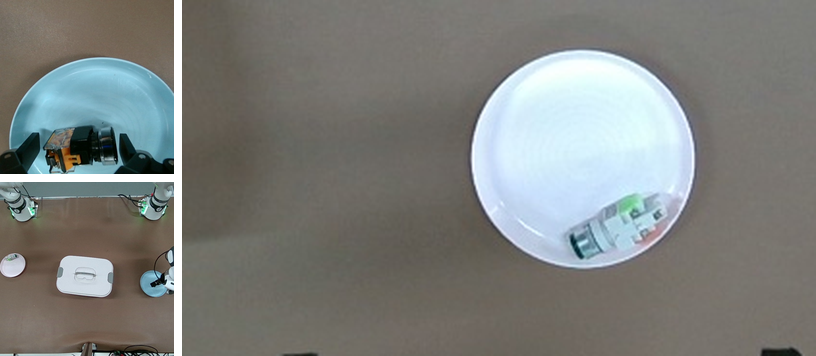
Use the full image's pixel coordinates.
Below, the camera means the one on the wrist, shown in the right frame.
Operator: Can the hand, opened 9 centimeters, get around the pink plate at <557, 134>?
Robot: No
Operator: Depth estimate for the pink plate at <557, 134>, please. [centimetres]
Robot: 63.1 centimeters
